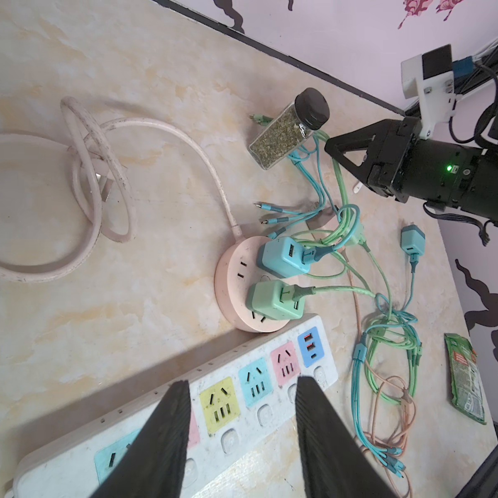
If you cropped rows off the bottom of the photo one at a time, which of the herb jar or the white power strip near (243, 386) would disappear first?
the white power strip
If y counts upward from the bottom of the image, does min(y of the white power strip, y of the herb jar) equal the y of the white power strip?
yes
